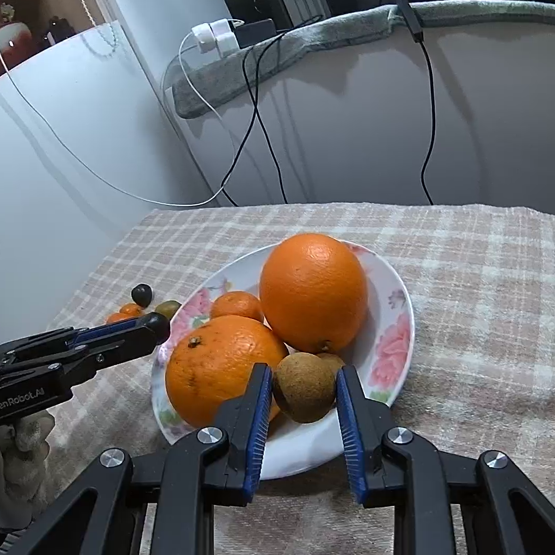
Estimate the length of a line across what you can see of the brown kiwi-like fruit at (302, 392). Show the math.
Actual size ≈ 2.8 cm
Opposite edges: (295, 422), (312, 354)
Size in pixels = √((312 - 295)² + (422 - 354)²) = 70 px
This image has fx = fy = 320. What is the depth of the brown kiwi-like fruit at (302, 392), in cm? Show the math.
Depth = focal length × actual size / size in pixels = 320 × 2.8 / 70 = 12.8 cm
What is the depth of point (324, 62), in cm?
35.0
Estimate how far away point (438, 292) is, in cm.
21.4
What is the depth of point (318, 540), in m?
0.127
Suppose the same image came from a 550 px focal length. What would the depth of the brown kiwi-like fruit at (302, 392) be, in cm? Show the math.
Depth = focal length × actual size / size in pixels = 550 × 2.8 / 70 = 22.0 cm
